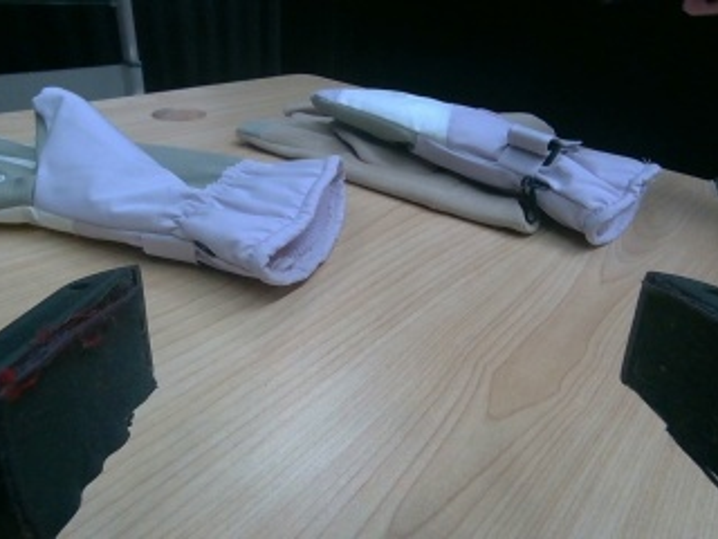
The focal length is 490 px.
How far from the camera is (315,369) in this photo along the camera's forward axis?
7.21 inches

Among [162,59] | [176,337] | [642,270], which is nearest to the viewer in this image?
[176,337]

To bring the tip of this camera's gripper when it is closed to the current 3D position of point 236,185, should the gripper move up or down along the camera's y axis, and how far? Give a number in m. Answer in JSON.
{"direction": "up", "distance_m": 0.049}

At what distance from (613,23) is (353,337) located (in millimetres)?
460

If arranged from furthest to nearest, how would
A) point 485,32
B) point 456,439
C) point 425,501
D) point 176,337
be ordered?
1. point 485,32
2. point 176,337
3. point 456,439
4. point 425,501

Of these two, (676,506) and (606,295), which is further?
(606,295)

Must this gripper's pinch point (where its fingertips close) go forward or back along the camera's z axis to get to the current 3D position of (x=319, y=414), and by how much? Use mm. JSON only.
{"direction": "forward", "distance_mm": 52}

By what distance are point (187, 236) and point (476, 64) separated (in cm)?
50.1

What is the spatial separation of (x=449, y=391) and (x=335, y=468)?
0.055 metres

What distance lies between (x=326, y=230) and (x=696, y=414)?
191mm

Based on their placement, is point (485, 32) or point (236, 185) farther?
point (485, 32)

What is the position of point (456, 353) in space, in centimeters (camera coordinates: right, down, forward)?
(3.9, 3.4, 19.9)

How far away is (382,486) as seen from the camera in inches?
5.67

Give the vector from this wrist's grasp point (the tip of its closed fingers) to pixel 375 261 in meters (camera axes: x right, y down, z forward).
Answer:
(0.003, -0.011, 0.143)

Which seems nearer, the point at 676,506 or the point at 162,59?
the point at 676,506

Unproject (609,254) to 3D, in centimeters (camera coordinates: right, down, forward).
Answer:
(14.5, -0.8, 28.7)

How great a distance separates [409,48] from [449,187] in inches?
16.63

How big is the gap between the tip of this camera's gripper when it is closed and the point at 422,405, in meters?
0.076

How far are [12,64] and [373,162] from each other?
0.865 m

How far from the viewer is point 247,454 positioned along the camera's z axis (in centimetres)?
14.8

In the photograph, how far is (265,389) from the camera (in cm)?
17.2

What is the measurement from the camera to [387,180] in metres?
0.331

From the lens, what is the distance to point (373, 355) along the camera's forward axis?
19.3cm

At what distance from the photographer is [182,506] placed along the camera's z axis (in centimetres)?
13.2

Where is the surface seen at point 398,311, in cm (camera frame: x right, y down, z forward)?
(1.7, 1.9, 22.0)

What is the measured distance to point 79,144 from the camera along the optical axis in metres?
0.240

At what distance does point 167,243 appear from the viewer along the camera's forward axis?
220 millimetres
